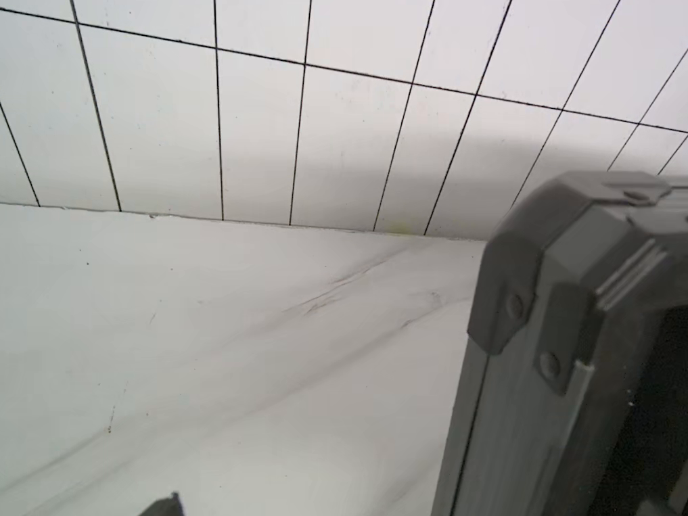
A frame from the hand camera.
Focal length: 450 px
Along the viewing direction, how far away is pixel 366,33?
The camera is separated from pixel 366,33 by 30.6cm.
Estimate the distance from the camera to pixel 350,135.
In this image, the depth of pixel 350,135 is roughly 35.6cm.
What's the z-distance of pixel 567,119 from the camera?
Pixel 567,119 has a depth from the camera of 35.9cm.
is the camera less than 20cm away from pixel 682,15
Yes or no?
no
